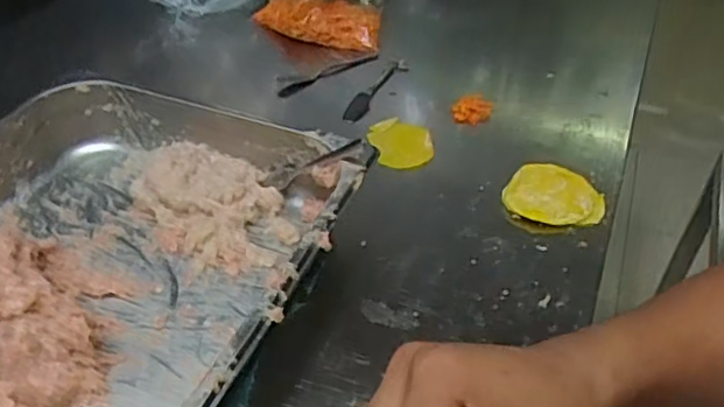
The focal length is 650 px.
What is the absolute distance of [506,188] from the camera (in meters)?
0.597

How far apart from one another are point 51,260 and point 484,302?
33.9cm

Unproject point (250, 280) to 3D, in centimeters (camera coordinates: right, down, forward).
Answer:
(-8.7, 6.0, 50.0)

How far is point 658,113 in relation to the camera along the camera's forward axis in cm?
214.7

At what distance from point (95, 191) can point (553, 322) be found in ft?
1.332

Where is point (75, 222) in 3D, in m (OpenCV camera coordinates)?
(-0.245, 0.016, 0.542)

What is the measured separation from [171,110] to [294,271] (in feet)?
0.791

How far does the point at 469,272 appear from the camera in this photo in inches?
20.72

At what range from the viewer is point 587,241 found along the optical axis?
560mm

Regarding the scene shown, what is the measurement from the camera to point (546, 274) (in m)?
0.526

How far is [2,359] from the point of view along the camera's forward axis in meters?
0.386

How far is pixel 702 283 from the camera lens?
0.380 m

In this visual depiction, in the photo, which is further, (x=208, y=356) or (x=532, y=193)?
(x=532, y=193)

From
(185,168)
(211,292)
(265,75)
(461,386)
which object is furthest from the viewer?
(265,75)

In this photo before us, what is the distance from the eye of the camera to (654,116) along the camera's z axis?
213.8 centimetres

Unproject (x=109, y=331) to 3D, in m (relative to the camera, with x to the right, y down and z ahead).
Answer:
(-0.182, 0.092, 0.456)

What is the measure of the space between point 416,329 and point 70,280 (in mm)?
265

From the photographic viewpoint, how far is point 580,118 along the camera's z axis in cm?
212.3

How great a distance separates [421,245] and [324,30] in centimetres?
36.8

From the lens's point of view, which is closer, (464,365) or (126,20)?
(464,365)

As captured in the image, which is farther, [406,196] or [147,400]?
[406,196]

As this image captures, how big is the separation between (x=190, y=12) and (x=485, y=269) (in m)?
0.546

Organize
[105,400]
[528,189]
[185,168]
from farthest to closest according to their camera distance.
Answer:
1. [528,189]
2. [185,168]
3. [105,400]
